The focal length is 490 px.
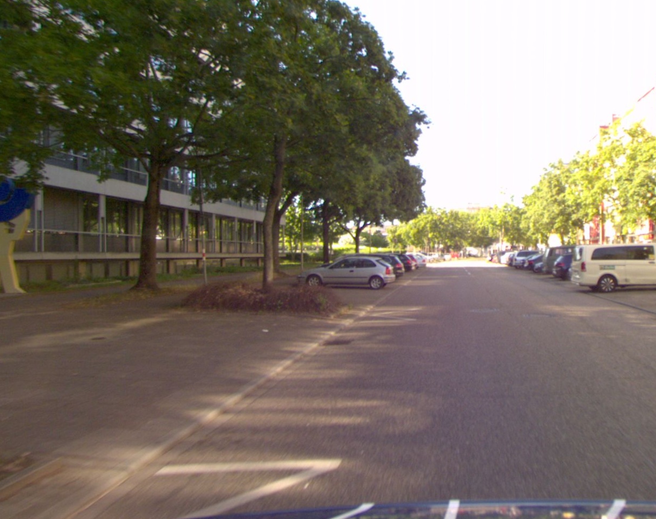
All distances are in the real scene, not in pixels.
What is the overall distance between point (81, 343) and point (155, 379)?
303 centimetres

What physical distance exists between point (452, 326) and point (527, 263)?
85.2ft

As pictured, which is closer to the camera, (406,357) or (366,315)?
(406,357)

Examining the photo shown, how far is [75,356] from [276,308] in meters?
4.50

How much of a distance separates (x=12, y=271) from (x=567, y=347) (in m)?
16.5

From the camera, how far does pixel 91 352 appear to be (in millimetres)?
8906

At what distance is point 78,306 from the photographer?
15115 millimetres

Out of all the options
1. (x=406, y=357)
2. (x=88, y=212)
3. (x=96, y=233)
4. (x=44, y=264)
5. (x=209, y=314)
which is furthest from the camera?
(x=96, y=233)

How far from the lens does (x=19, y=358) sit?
28.3 ft

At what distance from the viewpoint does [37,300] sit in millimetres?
16925

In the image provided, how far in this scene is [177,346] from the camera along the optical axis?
929 cm

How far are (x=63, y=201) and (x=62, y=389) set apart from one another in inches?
899

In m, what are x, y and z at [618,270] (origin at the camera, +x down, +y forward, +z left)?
(0.42, 16.17, -10.85)

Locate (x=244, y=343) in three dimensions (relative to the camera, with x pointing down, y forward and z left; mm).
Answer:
(1520, 9532, 1323)

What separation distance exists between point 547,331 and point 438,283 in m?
15.8

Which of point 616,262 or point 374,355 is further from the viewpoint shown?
point 616,262

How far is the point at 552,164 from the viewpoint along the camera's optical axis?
52.6 meters

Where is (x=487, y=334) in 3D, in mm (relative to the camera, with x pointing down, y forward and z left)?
(1510, 9393, -3257)

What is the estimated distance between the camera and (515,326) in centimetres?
1013

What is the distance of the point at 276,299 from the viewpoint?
12.7 m

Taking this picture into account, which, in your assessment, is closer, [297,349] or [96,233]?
[297,349]

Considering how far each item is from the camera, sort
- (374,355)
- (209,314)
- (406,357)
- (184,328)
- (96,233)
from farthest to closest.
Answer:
(96,233) > (209,314) > (184,328) > (374,355) > (406,357)

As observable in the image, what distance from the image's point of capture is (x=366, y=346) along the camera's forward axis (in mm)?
9094
